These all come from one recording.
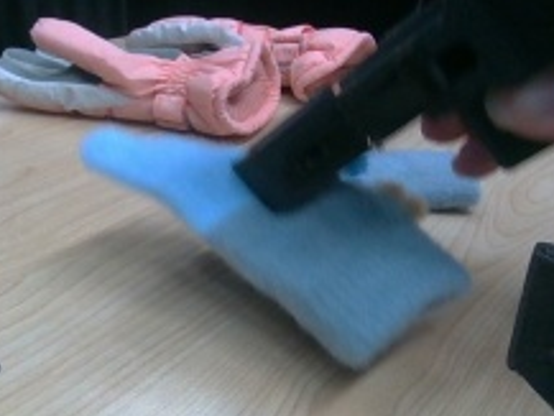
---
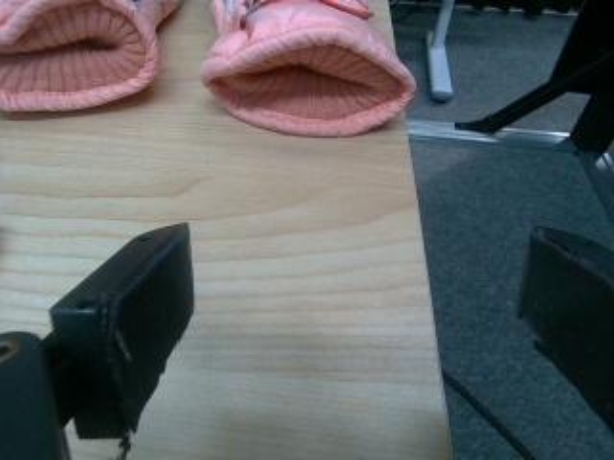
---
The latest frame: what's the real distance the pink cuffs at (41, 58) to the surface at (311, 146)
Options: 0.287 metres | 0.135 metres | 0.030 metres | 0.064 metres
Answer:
0.135 metres
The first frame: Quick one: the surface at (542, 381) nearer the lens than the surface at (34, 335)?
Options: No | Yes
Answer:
Yes
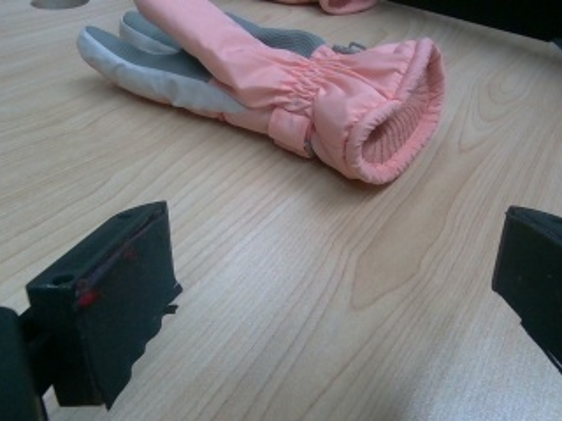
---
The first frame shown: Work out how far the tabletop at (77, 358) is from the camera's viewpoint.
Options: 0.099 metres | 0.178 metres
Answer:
0.178 metres
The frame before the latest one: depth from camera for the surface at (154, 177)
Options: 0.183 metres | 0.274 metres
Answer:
0.183 metres
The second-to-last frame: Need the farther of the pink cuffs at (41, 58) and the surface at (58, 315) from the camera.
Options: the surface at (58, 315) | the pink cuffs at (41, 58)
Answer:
the pink cuffs at (41, 58)
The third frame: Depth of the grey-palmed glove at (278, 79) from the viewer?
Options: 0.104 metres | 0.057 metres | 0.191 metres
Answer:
0.191 metres
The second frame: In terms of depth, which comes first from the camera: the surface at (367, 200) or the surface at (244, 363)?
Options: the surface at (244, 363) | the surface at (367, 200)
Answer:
the surface at (244, 363)
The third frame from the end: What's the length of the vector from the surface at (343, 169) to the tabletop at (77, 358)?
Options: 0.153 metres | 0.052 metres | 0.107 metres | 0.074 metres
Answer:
0.107 metres
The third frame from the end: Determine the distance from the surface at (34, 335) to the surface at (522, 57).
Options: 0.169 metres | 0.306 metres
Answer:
0.169 metres
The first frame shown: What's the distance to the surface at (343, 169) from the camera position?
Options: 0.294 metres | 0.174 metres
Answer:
0.174 metres
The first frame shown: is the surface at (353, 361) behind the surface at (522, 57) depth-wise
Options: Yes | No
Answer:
Yes
